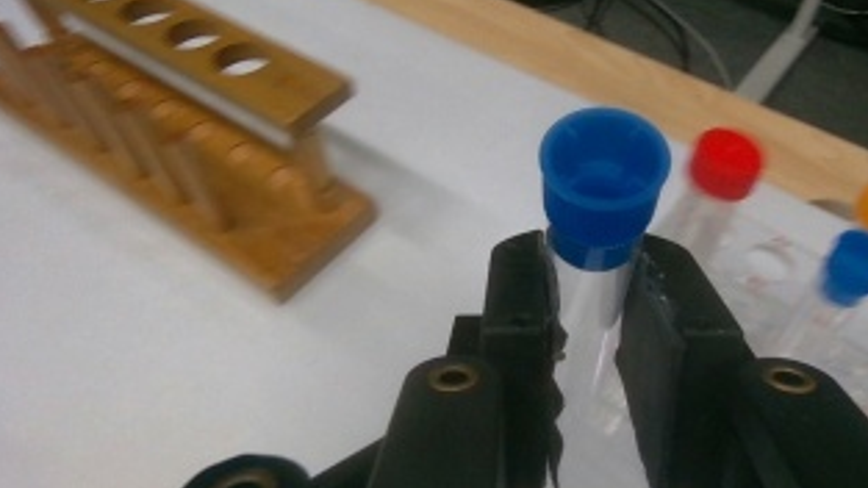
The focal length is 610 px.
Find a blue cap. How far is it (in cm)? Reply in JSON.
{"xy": [603, 151], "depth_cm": 7.4}
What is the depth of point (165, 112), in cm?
33.2
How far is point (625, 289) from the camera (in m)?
0.091
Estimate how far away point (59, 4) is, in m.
0.272
